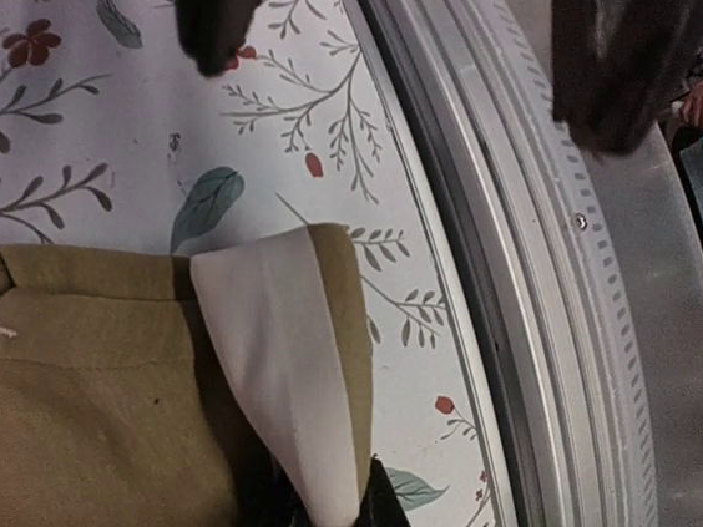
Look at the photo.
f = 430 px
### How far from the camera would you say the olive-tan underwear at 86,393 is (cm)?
7.4

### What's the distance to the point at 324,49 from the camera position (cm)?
14.5

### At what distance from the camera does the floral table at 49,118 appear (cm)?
8.6

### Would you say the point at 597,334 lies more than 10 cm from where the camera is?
yes

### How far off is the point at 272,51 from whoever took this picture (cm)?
13.1

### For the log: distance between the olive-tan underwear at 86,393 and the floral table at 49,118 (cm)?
6.9

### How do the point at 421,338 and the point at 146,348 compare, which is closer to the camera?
point at 146,348

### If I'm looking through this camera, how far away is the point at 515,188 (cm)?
18.9

